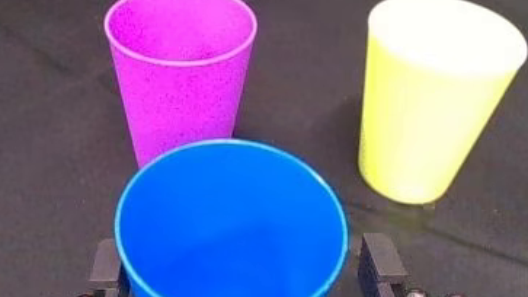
the yellow-green cup near 410,146 grip opening: 2.1in
3D dist the yellow-green cup near 410,146 to the blue cup near 233,233: 3.7in
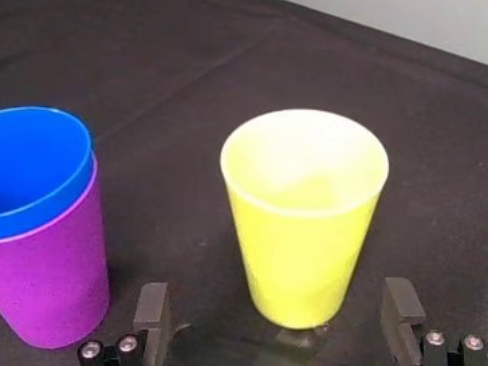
3D dist the blue cup near 6,170 to the purple cup near 42,275: 2.2in
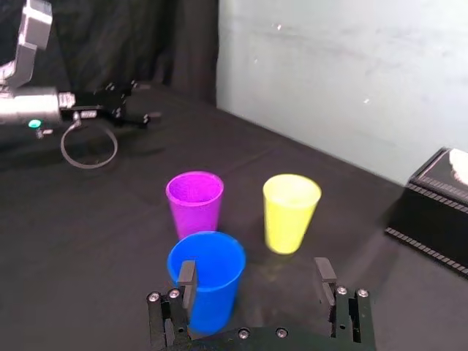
3D dist the purple cup near 194,193 to the blue cup near 218,254: 4.2in
